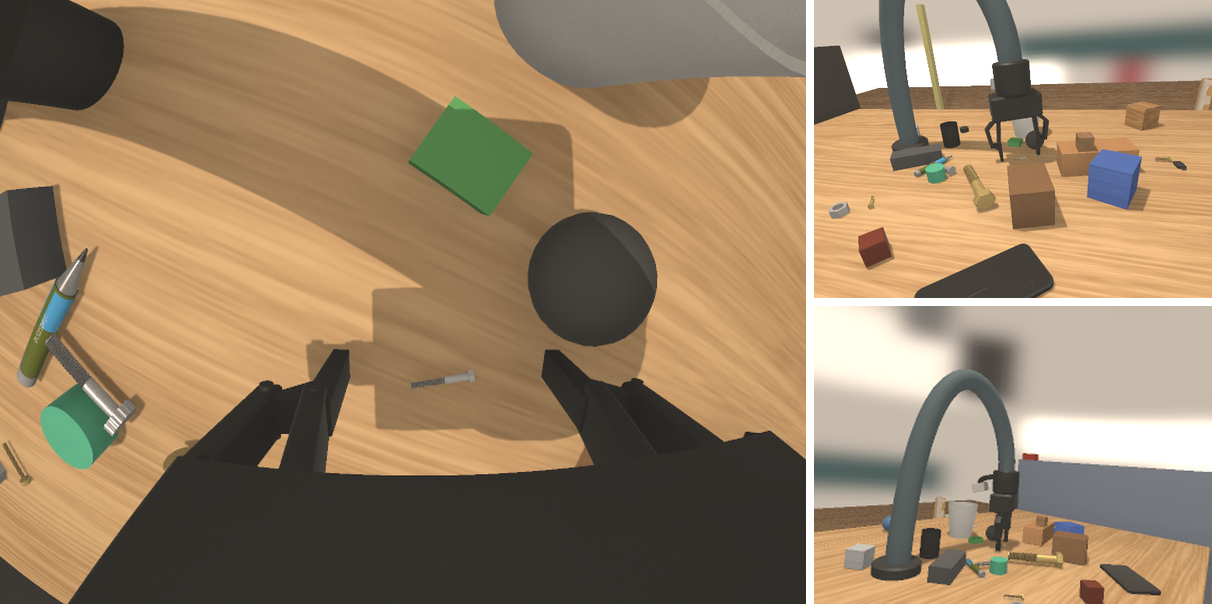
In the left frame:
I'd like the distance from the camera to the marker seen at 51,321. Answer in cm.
13.4
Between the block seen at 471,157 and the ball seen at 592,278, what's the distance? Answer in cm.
5.3
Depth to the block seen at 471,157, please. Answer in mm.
121
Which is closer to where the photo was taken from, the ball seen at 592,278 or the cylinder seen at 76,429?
ball
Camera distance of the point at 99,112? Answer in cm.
12.2
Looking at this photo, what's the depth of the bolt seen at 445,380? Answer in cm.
15.4
